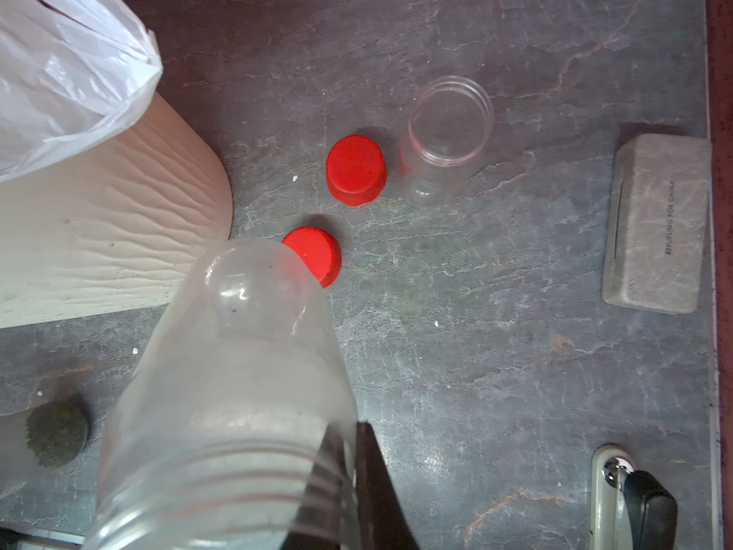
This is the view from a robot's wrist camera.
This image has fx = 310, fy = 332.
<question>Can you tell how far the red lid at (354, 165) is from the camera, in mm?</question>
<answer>343 mm</answer>
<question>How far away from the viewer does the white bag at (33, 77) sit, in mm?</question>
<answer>137 mm</answer>
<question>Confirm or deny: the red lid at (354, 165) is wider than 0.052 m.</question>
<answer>Yep</answer>
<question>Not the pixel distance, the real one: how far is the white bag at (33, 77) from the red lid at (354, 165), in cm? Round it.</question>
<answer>26 cm</answer>
